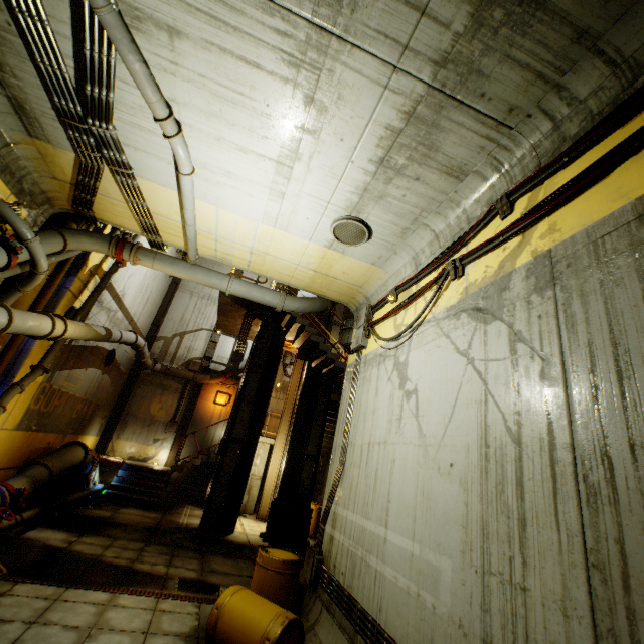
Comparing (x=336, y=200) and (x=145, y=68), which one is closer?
(x=145, y=68)

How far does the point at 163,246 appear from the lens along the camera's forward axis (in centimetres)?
833

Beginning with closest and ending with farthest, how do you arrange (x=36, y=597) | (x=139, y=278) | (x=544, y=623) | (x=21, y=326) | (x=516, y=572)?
1. (x=544, y=623)
2. (x=516, y=572)
3. (x=36, y=597)
4. (x=21, y=326)
5. (x=139, y=278)

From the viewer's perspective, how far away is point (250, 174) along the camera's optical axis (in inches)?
228

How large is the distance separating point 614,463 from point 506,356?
1446mm

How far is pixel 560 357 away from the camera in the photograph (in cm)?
308

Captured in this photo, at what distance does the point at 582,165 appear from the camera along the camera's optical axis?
11.6 feet

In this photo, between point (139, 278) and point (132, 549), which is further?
point (139, 278)

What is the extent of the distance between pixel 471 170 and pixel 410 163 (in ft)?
3.03

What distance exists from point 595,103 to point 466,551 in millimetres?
5095

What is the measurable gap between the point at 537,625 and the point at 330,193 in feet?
19.6

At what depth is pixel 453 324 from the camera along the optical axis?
4859 mm

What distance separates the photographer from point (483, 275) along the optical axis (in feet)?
14.9

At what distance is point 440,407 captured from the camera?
4.56 meters

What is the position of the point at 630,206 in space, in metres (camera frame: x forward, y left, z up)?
(2.89, -2.77, 1.04)

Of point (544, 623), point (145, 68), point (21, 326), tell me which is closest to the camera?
point (544, 623)

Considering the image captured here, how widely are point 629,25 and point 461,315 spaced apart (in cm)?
336

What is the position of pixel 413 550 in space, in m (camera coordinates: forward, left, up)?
(4.19, -1.19, -2.98)

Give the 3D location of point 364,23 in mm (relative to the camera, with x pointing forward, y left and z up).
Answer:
(3557, -472, 3295)

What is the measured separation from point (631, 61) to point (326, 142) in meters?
3.49

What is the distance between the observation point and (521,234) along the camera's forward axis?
407cm

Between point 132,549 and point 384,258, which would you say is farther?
point 132,549

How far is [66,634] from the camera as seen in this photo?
437 cm
